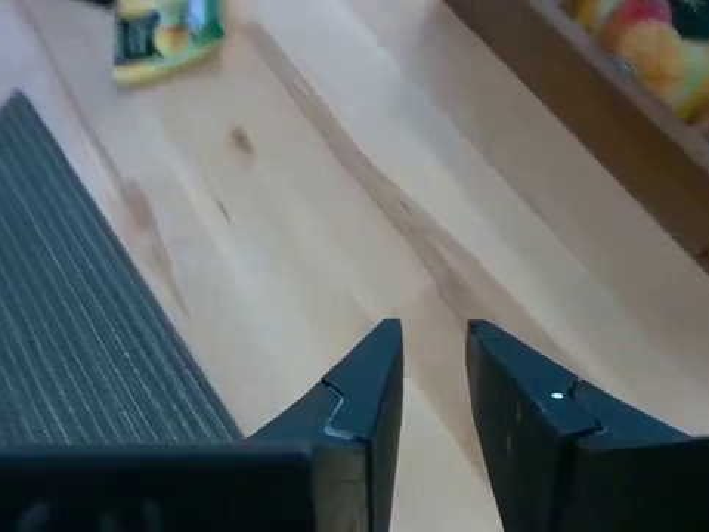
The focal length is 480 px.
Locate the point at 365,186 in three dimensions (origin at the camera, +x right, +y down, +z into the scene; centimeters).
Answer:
(0.6, -3.9, 24.0)

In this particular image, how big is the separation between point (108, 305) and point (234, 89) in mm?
137

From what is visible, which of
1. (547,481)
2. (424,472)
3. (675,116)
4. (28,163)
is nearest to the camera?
(547,481)

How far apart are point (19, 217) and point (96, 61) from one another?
110mm

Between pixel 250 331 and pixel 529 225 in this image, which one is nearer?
pixel 529 225

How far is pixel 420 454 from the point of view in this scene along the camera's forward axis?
0.196 m

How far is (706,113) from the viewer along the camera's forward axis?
15.9 centimetres

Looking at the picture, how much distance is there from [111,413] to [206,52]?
20.9 cm

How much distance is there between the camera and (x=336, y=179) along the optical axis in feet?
0.807

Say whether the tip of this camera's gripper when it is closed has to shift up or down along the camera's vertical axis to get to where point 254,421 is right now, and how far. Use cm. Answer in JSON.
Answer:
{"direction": "down", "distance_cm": 5.1}

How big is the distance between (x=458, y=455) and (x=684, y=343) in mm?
101

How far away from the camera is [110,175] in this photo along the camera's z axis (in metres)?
0.287

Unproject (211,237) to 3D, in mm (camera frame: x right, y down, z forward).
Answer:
(-73, -15, 255)

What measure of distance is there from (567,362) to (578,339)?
1.1cm

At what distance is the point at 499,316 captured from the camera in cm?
20.3

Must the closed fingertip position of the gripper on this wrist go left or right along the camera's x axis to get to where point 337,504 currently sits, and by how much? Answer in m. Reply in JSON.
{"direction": "left", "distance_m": 0.022}

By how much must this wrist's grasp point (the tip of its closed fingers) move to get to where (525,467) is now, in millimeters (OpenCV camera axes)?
(6, 13, -36)

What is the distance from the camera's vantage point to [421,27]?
261 millimetres

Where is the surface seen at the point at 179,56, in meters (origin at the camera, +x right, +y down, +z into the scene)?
(-0.106, -0.127, 0.302)

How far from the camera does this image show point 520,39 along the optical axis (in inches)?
8.29

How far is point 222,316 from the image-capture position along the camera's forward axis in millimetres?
239

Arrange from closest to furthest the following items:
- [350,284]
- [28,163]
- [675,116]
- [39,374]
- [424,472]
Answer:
[675,116]
[424,472]
[350,284]
[39,374]
[28,163]

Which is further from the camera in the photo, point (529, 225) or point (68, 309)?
point (68, 309)

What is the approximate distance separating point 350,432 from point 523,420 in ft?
0.095

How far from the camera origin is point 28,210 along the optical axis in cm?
29.4

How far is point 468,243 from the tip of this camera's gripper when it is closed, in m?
0.117
